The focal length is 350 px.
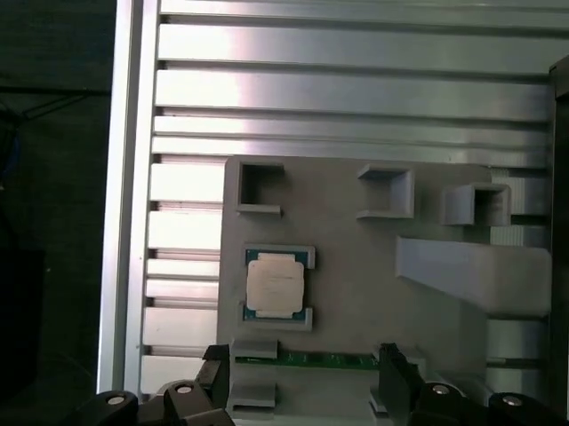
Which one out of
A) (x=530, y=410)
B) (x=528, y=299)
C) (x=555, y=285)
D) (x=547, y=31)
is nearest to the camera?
(x=530, y=410)

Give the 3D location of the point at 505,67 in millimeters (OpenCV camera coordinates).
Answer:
(188, -127, 295)

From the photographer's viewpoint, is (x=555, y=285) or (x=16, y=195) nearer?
(x=555, y=285)

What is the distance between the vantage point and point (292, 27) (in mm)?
299

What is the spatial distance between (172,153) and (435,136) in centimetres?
22.1

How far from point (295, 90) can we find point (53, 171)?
1150mm

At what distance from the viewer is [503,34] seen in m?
0.30

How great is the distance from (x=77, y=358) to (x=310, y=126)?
1.21 meters

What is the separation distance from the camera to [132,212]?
295 millimetres

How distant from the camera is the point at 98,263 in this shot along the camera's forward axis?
1139 mm

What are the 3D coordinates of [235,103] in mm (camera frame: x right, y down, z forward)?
(-40, -95, 296)

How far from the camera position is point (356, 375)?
282mm

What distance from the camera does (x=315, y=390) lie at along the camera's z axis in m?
0.28

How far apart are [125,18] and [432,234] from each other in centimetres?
31.5

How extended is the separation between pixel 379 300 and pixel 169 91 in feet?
0.80

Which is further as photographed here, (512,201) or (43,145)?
(43,145)

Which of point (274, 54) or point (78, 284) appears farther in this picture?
point (78, 284)

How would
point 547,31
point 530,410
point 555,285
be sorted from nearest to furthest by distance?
1. point 530,410
2. point 555,285
3. point 547,31

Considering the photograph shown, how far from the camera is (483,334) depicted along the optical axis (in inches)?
11.15

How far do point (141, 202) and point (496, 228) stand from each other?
0.30 meters

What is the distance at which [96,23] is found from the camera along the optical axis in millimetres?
1161

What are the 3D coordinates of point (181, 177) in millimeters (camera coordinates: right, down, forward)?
(-84, -33, 295)

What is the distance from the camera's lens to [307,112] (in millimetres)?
296
